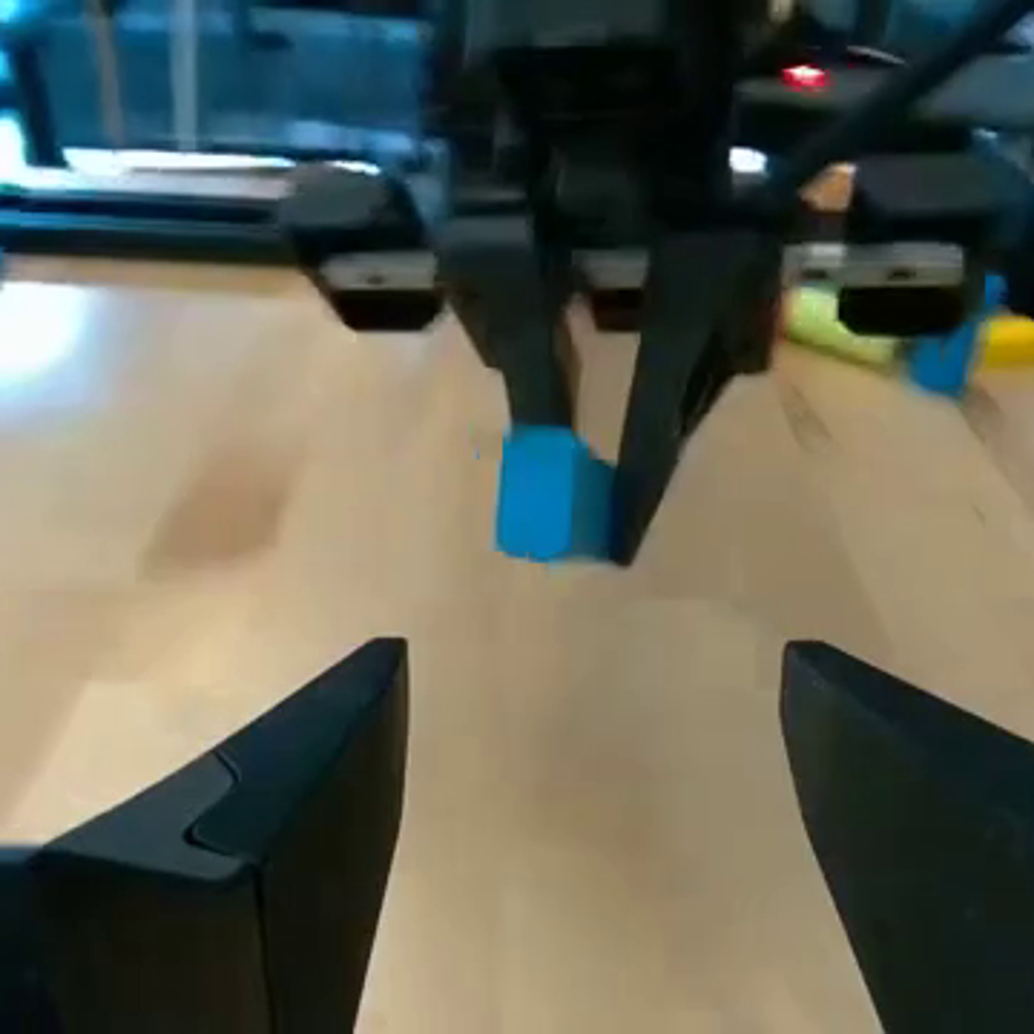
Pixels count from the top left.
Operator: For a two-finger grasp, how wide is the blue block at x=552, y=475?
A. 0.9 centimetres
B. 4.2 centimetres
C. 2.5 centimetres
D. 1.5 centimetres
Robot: C
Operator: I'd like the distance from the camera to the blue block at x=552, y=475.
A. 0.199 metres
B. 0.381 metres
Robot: A
